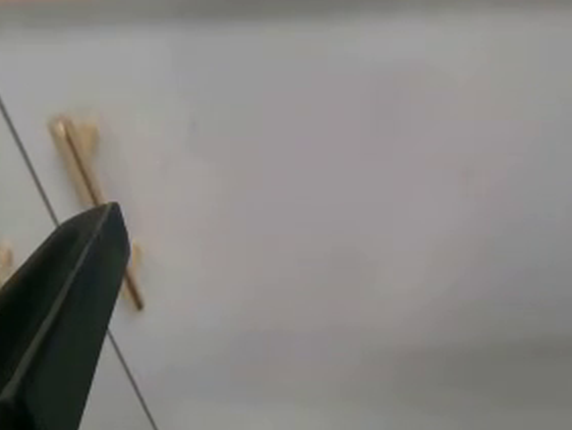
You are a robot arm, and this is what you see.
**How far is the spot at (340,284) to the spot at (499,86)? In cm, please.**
17.6 centimetres

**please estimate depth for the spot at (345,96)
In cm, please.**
32.2 centimetres

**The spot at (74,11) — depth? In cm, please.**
28.8 centimetres

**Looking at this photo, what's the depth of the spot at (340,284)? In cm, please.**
43.8 centimetres

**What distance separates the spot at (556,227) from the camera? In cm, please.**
39.5 centimetres

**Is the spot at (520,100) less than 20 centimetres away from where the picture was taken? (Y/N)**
N

